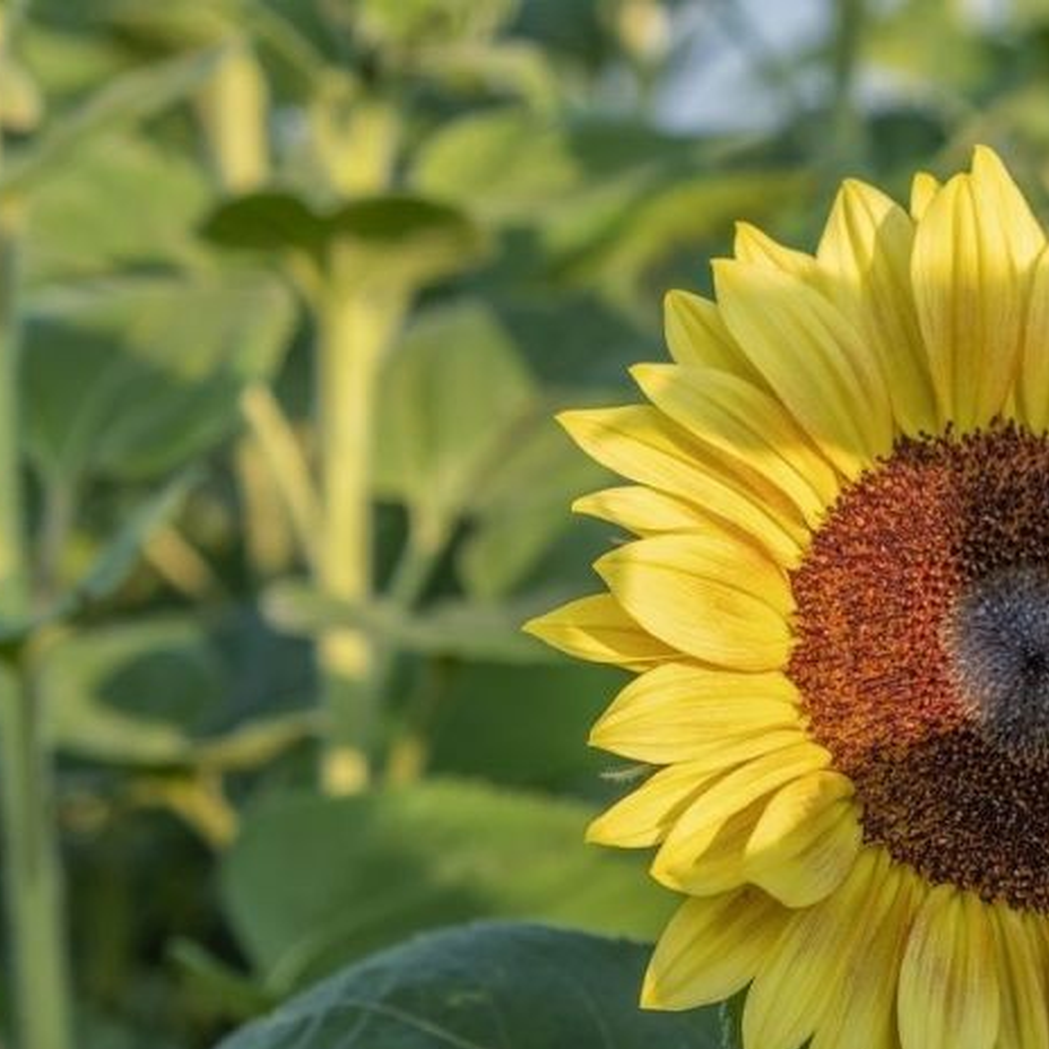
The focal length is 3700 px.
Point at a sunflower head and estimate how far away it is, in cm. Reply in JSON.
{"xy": [1038, 659], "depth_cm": 61.8}
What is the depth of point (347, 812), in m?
0.808
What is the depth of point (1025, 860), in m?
0.606
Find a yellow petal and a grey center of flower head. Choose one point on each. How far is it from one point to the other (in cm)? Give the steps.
Yellow petal: at (973, 290), depth: about 60.0 cm
Grey center of flower head: at (1029, 661), depth: about 61.8 cm
Gap across the image: about 6.1 cm
Depth gap = 61.8 - 60.0 = 1.8 cm
Distance = sqrt(gap across the image^2 + depth gap^2) = sqrt(6.1^2 + 1.8^2) = 6.4 cm
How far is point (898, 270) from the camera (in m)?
0.605
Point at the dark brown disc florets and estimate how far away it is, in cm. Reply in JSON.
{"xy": [1020, 665], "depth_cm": 61.6}
